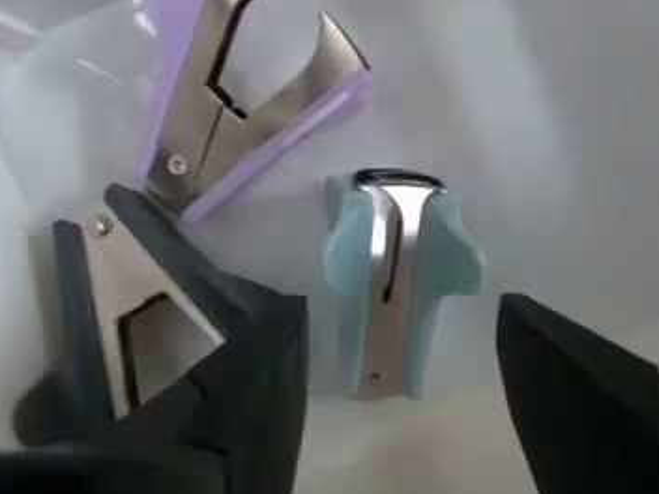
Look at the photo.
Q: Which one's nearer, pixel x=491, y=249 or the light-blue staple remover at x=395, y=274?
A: The light-blue staple remover at x=395, y=274 is closer to the camera.
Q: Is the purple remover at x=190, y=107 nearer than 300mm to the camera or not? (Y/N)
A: Y
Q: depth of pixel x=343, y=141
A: Close to 139mm.
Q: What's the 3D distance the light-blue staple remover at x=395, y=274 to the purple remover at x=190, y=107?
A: I'd say 56mm.
